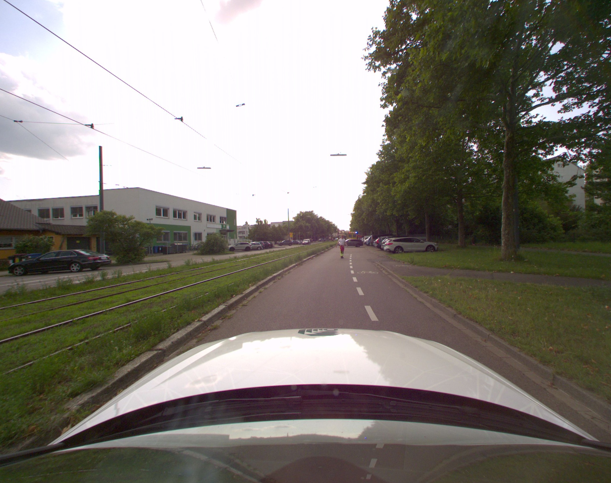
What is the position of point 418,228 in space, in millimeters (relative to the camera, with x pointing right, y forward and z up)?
(26833, 56507, 3022)

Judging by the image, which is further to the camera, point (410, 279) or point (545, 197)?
point (545, 197)

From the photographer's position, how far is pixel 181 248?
3665cm

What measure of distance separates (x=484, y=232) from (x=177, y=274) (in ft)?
120

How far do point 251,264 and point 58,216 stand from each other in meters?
39.4

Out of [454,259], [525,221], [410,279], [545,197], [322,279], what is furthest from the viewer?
[525,221]

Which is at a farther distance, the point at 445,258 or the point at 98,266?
the point at 98,266

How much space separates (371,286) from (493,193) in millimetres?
18047

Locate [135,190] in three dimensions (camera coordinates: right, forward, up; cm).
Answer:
(-2343, 3450, 701)

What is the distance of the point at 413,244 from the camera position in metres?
20.9

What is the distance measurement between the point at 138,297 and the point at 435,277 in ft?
29.3

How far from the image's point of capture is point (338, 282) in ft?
26.6

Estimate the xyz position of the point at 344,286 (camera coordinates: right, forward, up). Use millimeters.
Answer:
(1227, 7585, -1366)

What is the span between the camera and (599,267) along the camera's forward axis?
8.39 meters

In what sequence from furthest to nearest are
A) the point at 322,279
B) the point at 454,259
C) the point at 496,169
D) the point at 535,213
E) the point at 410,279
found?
the point at 535,213
the point at 496,169
the point at 454,259
the point at 322,279
the point at 410,279

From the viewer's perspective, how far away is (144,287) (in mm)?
8753

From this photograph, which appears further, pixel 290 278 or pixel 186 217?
pixel 186 217

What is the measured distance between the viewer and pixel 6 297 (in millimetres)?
7364

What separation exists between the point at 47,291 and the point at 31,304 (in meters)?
1.64

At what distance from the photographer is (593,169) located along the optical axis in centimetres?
1210

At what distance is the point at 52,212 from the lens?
123 feet

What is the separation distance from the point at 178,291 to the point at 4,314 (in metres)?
3.57

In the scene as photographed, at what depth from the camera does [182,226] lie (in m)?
43.3
